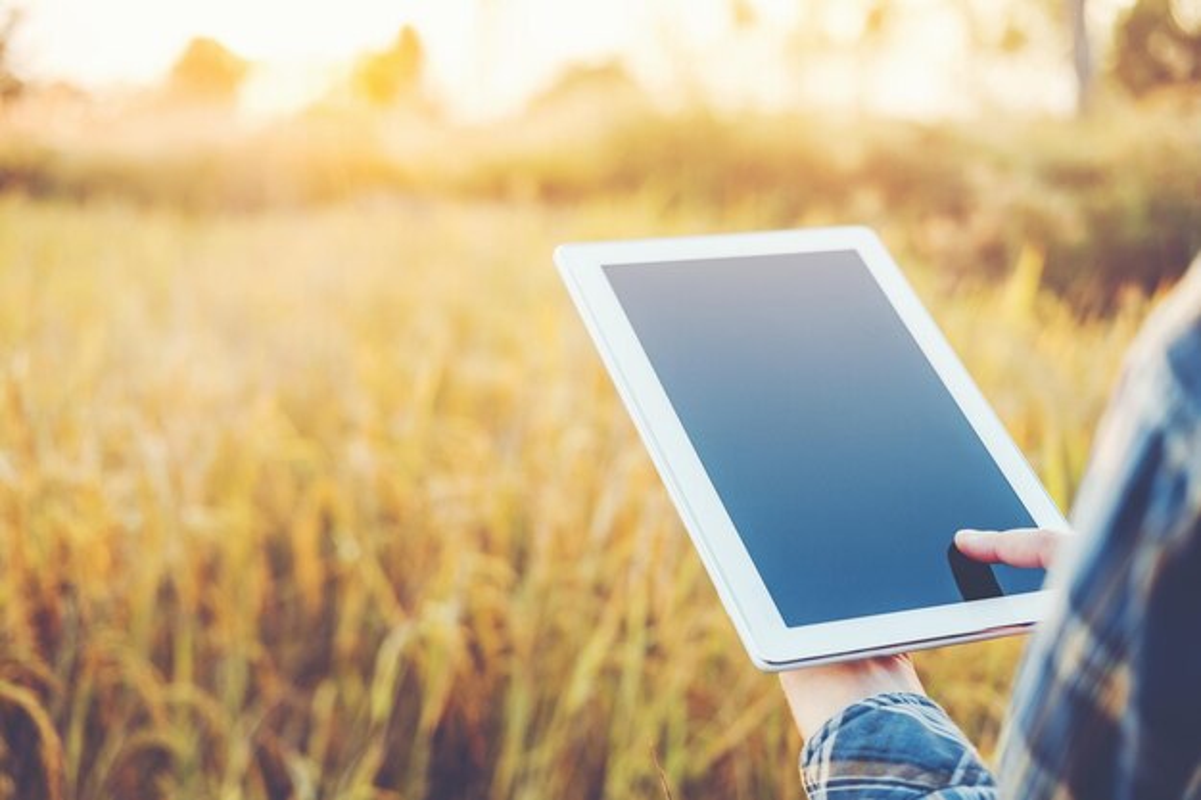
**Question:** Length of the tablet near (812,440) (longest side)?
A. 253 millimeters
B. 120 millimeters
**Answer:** A

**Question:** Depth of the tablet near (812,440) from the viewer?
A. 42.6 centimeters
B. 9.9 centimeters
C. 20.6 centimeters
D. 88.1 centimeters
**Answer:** D

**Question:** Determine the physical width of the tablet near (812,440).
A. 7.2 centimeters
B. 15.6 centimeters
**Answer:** B

